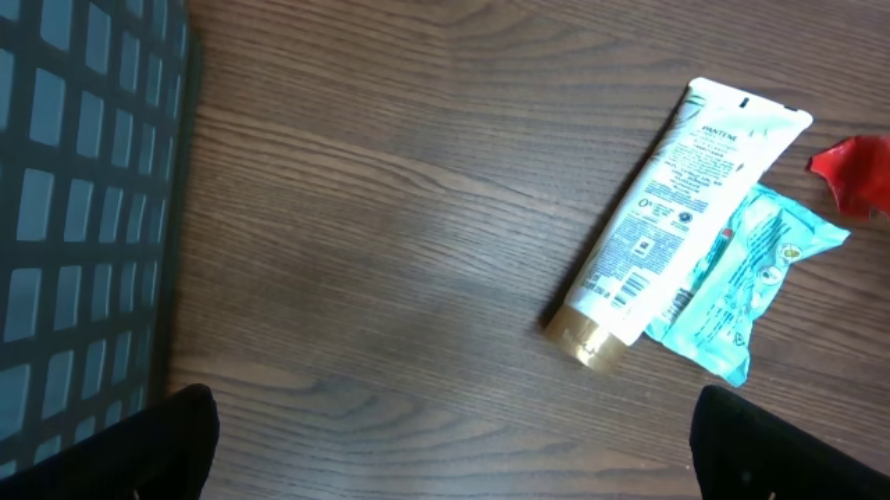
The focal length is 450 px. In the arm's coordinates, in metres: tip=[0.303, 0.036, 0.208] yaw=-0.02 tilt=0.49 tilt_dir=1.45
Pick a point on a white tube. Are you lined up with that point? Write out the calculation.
White tube: pixel (733, 129)
Going straight down, the gripper lands at: (429, 310)
Gap right in the picture ≈ 0.195 m
Gap up in the picture ≈ 0.120 m
Picture right, in the arm's axes = (cos(yaw), sin(yaw)) = (cos(-0.02), sin(-0.02)) = (1.000, -0.020)
Picture up, in the arm's axes = (-sin(yaw), cos(yaw)) = (0.020, 1.000)
Move = gap right · picture right + gap up · picture up = 0.195 · (1.000, -0.020) + 0.120 · (0.020, 1.000) = (0.197, 0.116) m
New position = tip + move = (0.303, 0.036) + (0.197, 0.116) = (0.500, 0.152) m
Length of the move = √(0.197² + 0.116²) = 0.229 m
Lined up (within 0.02 m)? 0.229 ≥ 0.02, so no
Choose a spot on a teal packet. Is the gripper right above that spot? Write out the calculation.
Teal packet: pixel (773, 235)
Going straight down, the gripper lands at: (429, 310)
Gap right in the picture ≈ 0.215 m
Gap up in the picture ≈ 0.051 m
Picture right, in the arm's axes = (cos(yaw), sin(yaw)) = (cos(-0.02), sin(-0.02)) = (1.000, -0.020)
Picture up, in the arm's axes = (-sin(yaw), cos(yaw)) = (0.020, 1.000)
Move = gap right · picture right + gap up · picture up = 0.215 · (1.000, -0.020) + 0.051 · (0.020, 1.000) = (0.216, 0.047) m
New position = tip + move = (0.303, 0.036) + (0.216, 0.047) = (0.519, 0.083) m
Length of the move = √(0.216² + 0.047²) = 0.221 m
Lined up (within 0.02 m)? 0.221 ≥ 0.02, so no
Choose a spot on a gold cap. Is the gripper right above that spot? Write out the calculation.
Gold cap: pixel (579, 335)
Going straight down, the gripper lands at: (429, 310)
Gap right in the picture ≈ 0.090 m
Gap up in the picture ≈ -0.011 m
Picture right, in the arm's axes = (cos(yaw), sin(yaw)) = (cos(-0.02), sin(-0.02)) = (1.000, -0.020)
Picture up, in the arm's axes = (-sin(yaw), cos(yaw)) = (0.020, 1.000)
Move = gap right · picture right + gap up · picture up = 0.090 · (1.000, -0.020) + (-0.011) · (0.020, 1.000) = (0.090, -0.013) m
New position = tip + move = (0.303, 0.036) + (0.090, -0.013) = (0.393, 0.023) m
Length of the move = √(0.090² + (-0.013)²) = 0.091 m
Lined up (within 0.02 m)? 0.091 ≥ 0.02, so no
